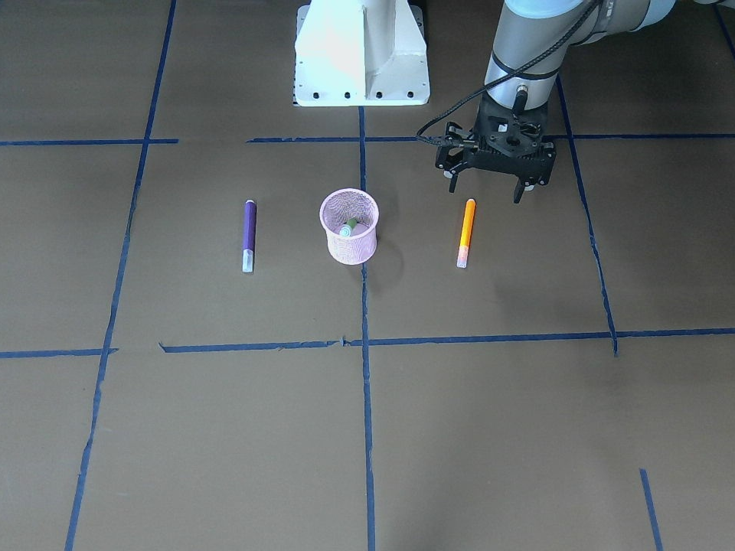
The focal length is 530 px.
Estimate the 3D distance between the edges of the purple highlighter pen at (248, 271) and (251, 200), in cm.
13.1
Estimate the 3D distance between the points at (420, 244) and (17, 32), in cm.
93.4
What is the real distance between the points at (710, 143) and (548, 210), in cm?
36.9
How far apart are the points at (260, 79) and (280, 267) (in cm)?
42.4
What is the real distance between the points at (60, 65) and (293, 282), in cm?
66.7
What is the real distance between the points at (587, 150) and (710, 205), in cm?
24.2
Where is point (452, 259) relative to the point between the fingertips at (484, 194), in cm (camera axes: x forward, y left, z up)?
15.1, 3.1, -8.5
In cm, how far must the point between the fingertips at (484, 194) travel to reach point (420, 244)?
19.2
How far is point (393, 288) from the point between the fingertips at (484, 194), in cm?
22.8
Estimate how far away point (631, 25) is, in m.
0.552
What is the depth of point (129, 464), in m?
0.749
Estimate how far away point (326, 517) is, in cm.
72.9
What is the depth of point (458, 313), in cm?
86.3
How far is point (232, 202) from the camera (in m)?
0.924
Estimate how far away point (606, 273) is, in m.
0.906
